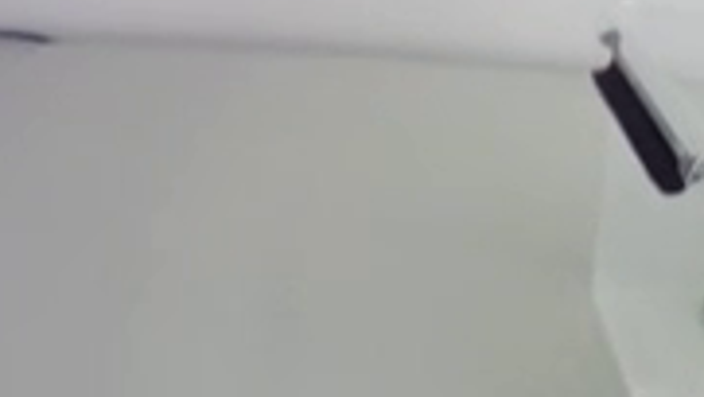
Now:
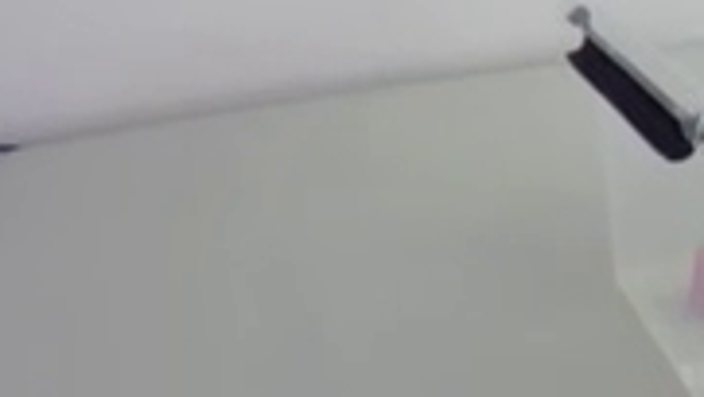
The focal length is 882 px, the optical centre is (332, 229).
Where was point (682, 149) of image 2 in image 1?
[675, 185]
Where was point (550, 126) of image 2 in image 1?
[553, 134]
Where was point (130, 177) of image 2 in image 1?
[156, 94]
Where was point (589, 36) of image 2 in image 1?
[615, 59]
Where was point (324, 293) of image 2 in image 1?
[318, 244]
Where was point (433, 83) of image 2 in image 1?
[463, 67]
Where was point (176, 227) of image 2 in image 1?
[191, 152]
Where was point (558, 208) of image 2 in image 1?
[554, 212]
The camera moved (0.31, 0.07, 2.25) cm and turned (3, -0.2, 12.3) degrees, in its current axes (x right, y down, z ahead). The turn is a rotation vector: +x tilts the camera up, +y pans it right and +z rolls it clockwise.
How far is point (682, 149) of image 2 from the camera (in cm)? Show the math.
In image 1: (675, 185)
Lens distortion: too large to triangulate
Estimated depth: about 31.0 cm
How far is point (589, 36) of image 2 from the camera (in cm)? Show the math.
In image 1: (615, 59)
Lens distortion: too large to triangulate
Estimated depth: about 38.6 cm
